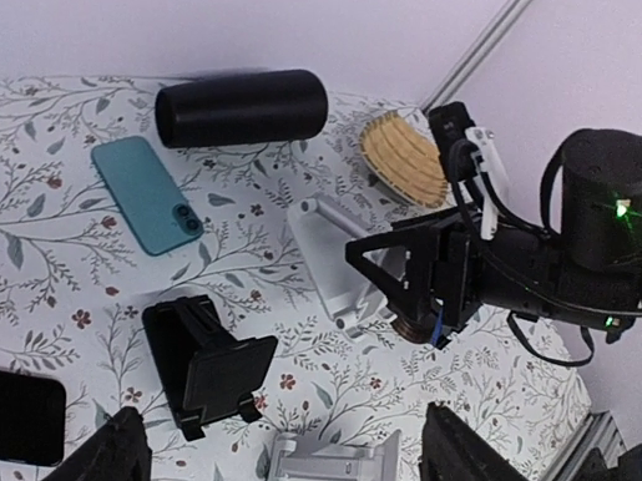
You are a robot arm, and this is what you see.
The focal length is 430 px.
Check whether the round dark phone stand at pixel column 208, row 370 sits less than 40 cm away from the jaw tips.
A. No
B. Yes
B.
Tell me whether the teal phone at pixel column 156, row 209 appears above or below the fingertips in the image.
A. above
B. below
A.
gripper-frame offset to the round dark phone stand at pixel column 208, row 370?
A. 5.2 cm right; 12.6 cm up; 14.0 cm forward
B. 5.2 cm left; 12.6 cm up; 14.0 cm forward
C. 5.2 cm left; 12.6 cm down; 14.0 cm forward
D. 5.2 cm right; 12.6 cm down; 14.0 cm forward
C.
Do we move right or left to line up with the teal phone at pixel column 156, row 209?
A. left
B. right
A.
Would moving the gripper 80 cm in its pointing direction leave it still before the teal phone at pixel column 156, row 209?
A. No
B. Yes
A.
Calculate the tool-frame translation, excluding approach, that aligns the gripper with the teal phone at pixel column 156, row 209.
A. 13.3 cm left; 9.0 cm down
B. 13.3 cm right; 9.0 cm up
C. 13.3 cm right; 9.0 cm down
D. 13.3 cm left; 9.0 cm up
A.
